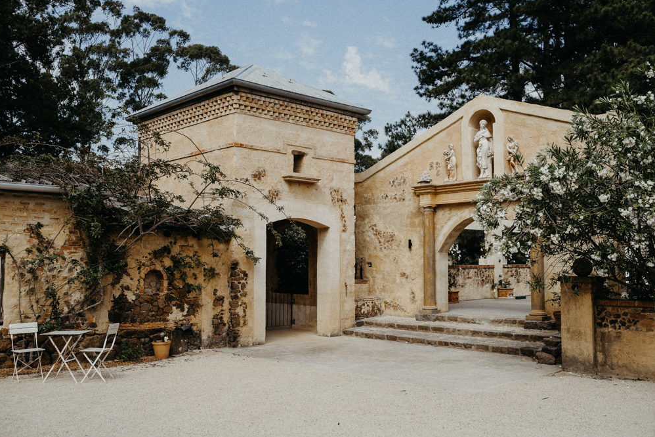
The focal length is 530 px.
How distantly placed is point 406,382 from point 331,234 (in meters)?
5.38

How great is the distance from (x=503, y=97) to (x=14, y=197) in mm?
17692

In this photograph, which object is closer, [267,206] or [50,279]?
[50,279]

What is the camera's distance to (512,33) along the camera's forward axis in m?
18.8

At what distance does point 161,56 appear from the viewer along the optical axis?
29119 mm

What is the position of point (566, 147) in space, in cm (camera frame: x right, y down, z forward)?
(468, -139, 1030)

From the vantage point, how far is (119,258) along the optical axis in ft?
30.3

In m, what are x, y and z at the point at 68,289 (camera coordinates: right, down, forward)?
(-4.30, 1.17, 8.73)

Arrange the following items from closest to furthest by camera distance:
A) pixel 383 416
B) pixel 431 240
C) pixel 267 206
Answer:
pixel 383 416 → pixel 267 206 → pixel 431 240

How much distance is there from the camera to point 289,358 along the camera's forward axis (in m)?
9.63

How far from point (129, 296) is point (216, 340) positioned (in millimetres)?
2049

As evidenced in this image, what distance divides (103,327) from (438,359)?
5.89 metres

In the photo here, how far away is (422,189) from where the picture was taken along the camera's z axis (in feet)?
43.7

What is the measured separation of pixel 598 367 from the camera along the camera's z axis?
786 cm

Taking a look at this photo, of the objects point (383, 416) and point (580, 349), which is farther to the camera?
point (580, 349)

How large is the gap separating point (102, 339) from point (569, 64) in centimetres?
1729

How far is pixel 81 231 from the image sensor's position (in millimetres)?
8916

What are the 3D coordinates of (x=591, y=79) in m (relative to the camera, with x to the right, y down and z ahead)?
(8.12, -4.27, 16.19)

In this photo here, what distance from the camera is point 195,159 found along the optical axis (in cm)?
1187

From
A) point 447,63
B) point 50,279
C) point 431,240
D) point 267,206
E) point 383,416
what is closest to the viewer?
point 383,416

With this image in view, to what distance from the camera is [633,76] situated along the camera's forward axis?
1474cm

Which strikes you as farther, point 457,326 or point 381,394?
point 457,326

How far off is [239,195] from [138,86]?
65.5ft
